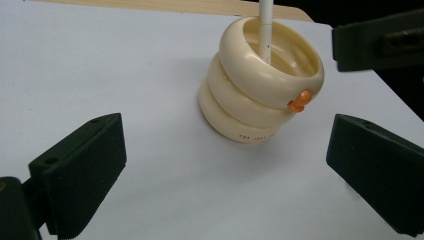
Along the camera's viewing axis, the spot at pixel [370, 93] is forty-one centimetres out.
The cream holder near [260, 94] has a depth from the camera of eighteen centimetres.
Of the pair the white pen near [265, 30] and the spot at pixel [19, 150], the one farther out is the white pen near [265, 30].
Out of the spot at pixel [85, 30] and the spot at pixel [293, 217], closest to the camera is the spot at pixel [293, 217].
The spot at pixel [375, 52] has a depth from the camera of eleven centimetres.
